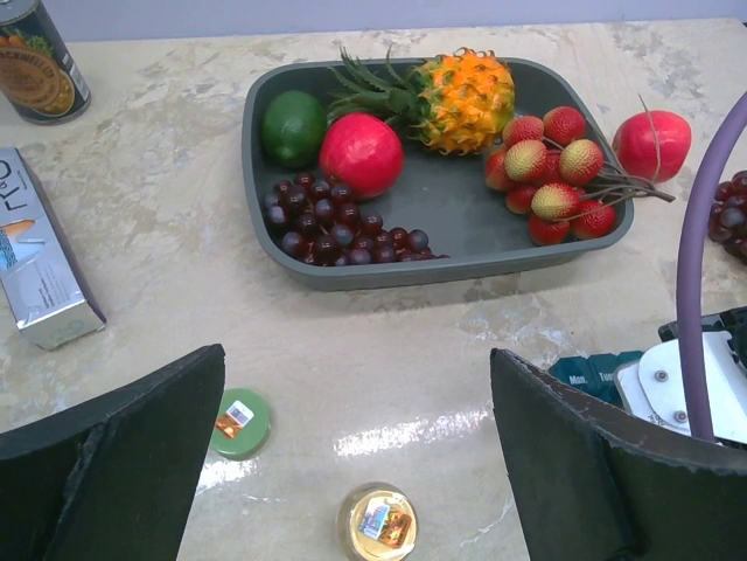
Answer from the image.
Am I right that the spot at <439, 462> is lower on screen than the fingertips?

yes

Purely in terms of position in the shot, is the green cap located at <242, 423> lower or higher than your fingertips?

lower

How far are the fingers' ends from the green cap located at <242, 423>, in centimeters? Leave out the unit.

22.5

